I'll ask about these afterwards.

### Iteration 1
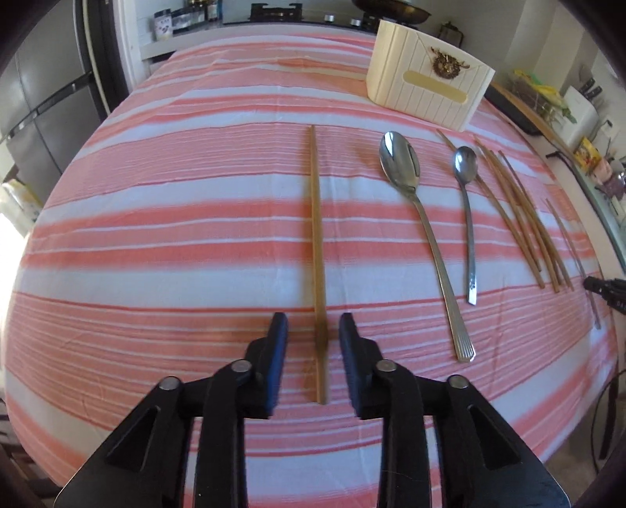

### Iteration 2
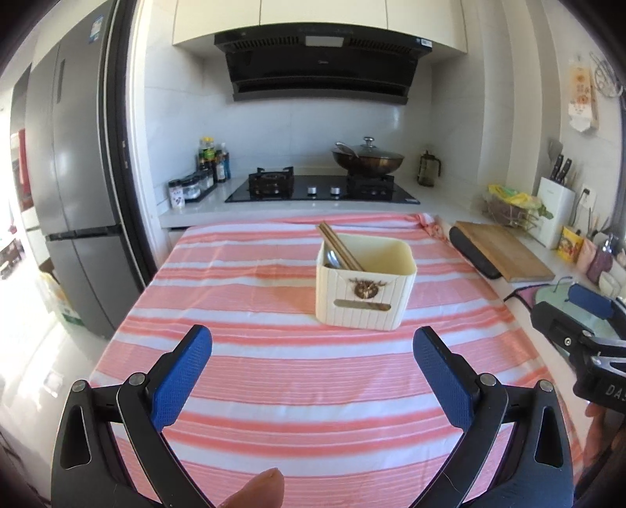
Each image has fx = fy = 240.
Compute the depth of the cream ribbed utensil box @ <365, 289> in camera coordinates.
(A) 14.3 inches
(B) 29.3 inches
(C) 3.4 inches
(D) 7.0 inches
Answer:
A
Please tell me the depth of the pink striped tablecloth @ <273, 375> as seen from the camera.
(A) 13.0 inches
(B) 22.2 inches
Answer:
A
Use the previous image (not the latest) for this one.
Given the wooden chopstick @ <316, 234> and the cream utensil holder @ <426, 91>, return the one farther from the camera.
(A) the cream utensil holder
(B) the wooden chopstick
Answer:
A
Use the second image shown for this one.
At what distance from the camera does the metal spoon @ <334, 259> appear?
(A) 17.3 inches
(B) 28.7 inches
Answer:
A
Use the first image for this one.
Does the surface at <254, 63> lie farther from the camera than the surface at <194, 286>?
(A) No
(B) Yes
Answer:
B
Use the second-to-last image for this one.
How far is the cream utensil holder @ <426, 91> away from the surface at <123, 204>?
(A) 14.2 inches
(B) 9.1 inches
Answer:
A
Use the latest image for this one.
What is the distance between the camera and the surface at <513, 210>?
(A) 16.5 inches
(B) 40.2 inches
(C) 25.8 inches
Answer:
C
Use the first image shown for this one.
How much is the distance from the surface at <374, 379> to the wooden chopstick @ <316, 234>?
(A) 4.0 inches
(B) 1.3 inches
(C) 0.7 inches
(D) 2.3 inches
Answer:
A
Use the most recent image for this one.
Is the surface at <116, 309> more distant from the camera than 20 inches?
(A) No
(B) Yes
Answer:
B
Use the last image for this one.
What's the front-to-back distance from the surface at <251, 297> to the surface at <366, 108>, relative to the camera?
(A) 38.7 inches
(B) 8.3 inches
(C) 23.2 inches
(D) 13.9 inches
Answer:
C
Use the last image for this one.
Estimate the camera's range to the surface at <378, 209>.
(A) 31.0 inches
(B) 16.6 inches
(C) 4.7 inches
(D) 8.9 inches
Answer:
A
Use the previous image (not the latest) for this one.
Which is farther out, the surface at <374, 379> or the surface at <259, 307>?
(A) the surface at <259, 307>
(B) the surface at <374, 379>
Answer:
A
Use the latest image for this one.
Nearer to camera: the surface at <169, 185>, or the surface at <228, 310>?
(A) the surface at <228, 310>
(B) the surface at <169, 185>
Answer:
A
